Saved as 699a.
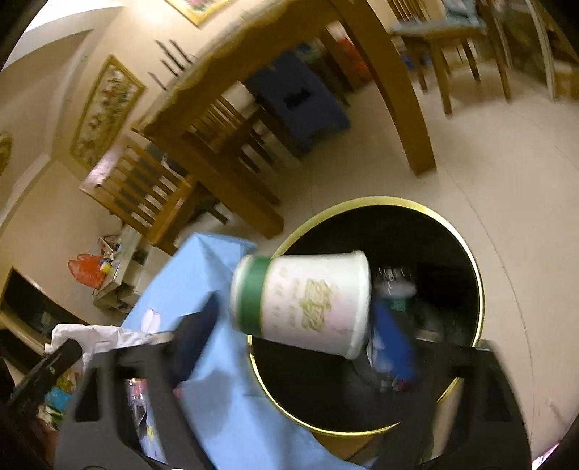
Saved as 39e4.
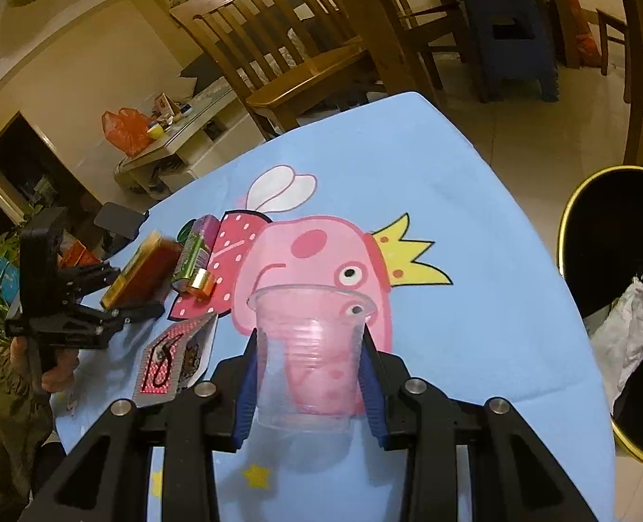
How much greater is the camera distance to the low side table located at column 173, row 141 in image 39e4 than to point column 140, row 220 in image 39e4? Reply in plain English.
The range offset of the low side table located at column 173, row 141 in image 39e4 beyond point column 140, row 220 in image 39e4 is 64.5 cm.
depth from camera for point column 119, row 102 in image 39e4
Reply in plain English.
Point column 119, row 102 in image 39e4 appears at a camera distance of 234.6 cm.
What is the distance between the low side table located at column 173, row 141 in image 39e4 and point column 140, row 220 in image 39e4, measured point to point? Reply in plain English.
The segment joining the low side table located at column 173, row 141 in image 39e4 and point column 140, row 220 in image 39e4 has a length of 86.6 cm.
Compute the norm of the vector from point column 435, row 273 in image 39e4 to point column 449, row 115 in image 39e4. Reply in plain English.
The actual distance between point column 435, row 273 in image 39e4 and point column 449, row 115 in image 39e4 is close to 119.9 cm.
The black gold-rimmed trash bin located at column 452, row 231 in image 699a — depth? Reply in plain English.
The z-distance from the camera to the black gold-rimmed trash bin located at column 452, row 231 in image 699a is 16.0 cm.
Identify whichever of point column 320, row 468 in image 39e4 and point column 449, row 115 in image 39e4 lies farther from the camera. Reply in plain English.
Of point column 320, row 468 in image 39e4 and point column 449, row 115 in image 39e4, the camera is farther from point column 449, row 115 in image 39e4.
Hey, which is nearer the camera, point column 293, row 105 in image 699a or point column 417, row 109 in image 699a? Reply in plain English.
Of point column 417, row 109 in image 699a and point column 293, row 105 in image 699a, the one nearer the lens is point column 417, row 109 in image 699a.
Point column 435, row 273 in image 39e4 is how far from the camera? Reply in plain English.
From where the picture was taken, point column 435, row 273 in image 39e4 is about 14.8 cm away.
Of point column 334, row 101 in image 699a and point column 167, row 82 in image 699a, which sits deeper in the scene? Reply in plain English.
Of point column 334, row 101 in image 699a and point column 167, row 82 in image 699a, the camera is farther from point column 167, row 82 in image 699a.
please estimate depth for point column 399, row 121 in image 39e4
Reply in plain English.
Seen from the camera, point column 399, row 121 in image 39e4 lies at a depth of 25.8 cm.
